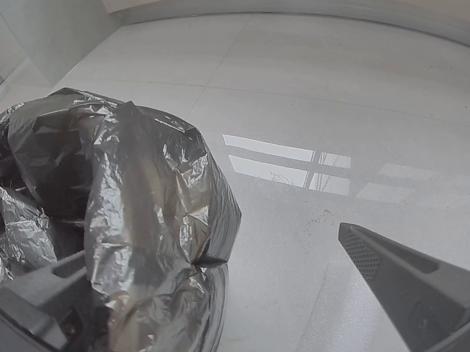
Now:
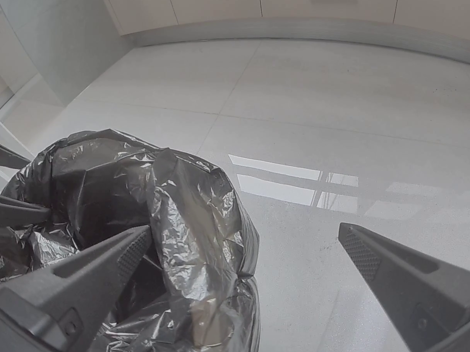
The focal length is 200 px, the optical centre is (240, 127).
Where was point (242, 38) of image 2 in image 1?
[233, 13]
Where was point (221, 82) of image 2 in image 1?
[209, 55]
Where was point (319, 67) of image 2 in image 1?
[311, 40]
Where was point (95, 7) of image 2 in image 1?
out of view
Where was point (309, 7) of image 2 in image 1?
out of view
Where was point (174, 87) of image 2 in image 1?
[161, 61]
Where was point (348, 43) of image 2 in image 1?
[341, 18]
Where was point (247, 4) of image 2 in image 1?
out of view
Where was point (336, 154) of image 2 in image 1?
[326, 124]
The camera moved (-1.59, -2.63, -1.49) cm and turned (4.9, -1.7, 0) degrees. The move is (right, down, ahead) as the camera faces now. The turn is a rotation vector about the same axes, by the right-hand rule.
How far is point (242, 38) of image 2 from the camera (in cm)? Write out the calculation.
Match in image 1: (233, 13)
Lens distortion: too large to triangulate
Estimated depth: about 81.8 cm
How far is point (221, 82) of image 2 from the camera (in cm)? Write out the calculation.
Match in image 1: (209, 55)
Lens distortion: small
Without the rotation = (209, 55) rotated by (-4.9, 1.7, 0) degrees = (216, 74)
Shift in y = 74 - 82 = -8 px, too small to triangulate
Estimated depth: about 61.2 cm
